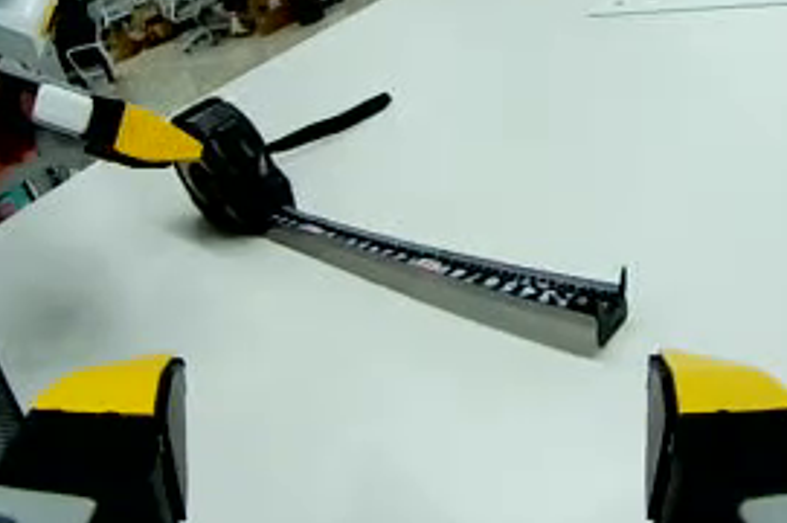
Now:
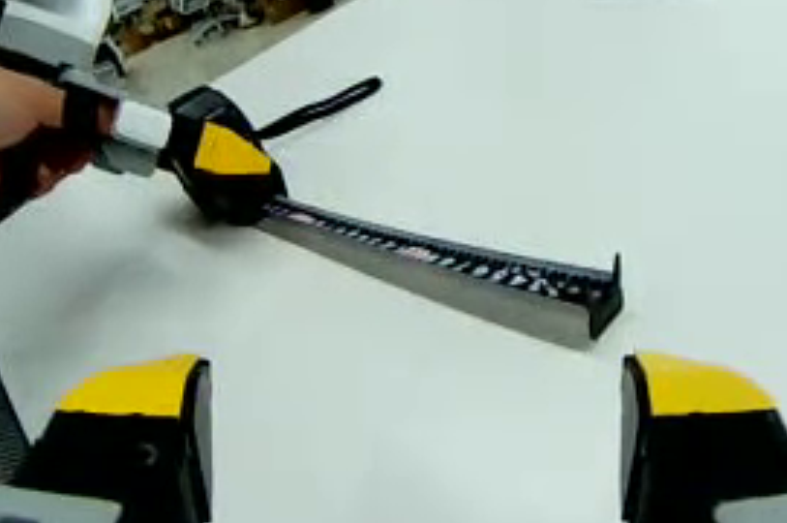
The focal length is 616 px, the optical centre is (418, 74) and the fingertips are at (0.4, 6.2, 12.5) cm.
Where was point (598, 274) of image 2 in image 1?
[605, 286]
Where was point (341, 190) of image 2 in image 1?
[350, 202]
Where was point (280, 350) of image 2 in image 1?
[291, 355]
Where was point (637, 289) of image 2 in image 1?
[640, 300]
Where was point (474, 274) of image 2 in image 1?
[485, 285]
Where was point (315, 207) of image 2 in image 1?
[324, 219]
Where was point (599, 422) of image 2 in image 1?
[607, 425]
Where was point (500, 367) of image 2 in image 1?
[505, 375]
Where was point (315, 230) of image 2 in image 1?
[324, 241]
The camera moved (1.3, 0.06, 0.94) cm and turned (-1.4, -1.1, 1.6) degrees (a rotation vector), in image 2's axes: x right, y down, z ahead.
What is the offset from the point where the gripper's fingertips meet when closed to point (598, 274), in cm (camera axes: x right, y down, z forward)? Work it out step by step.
In image 1: (605, 286)
Lens distortion: too large to triangulate
Depth by eye ≈ 21.6 cm
Right of the camera ≈ 6.8 cm
Down from the camera ≈ 7.5 cm
From the fingertips = (right, down, depth) - fingertips = (6.8, 7.5, 21.6) - (0.4, 6.2, 12.5) = (6.4, 1.3, 9.1) cm
Would the fingertips close on that exact spot? no
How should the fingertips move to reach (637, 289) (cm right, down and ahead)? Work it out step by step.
In image 1: (640, 300)
Lens distortion: too large to triangulate
Depth by eye ≈ 22.1 cm
Right of the camera ≈ 8.6 cm
Down from the camera ≈ 8.5 cm
From the fingertips = (right, down, depth) - fingertips = (8.6, 8.5, 22.1) - (0.4, 6.2, 12.5) = (8.2, 2.3, 9.6) cm
Would the fingertips close on that exact spot? no
